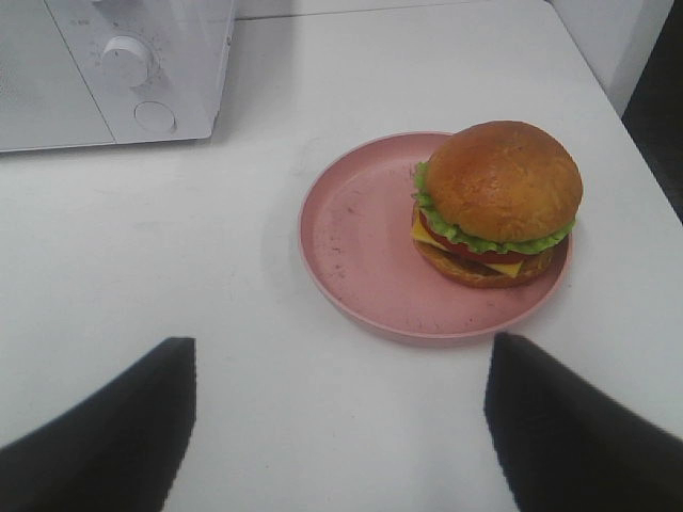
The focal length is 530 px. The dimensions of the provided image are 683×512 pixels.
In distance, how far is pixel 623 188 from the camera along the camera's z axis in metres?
0.471

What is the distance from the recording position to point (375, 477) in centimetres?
33.1

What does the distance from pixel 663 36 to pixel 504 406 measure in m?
0.598

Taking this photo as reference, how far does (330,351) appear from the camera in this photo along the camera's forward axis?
0.385m

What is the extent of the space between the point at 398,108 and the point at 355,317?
0.874 feet

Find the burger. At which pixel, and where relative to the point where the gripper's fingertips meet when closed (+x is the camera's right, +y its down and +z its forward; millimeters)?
(499, 203), offset (101, -52, 222)

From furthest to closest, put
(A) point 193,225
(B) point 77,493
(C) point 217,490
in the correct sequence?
(A) point 193,225 → (C) point 217,490 → (B) point 77,493

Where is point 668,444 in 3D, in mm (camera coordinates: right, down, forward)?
(46, 29, 76)

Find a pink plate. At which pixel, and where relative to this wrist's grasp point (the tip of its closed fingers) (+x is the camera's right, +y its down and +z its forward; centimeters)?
(364,245), offset (1.9, -2.2, 32.1)

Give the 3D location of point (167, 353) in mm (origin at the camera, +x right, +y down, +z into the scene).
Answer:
(-34, 23, 104)

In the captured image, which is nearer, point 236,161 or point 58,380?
point 58,380

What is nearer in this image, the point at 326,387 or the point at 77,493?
the point at 77,493

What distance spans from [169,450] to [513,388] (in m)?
0.067

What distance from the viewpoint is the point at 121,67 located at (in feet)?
1.429

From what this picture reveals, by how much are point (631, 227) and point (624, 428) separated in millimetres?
414

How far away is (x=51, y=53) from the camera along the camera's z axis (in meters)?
0.444

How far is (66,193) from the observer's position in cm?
50.4

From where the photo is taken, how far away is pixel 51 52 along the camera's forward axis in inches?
17.43

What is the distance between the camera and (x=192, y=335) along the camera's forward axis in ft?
1.313
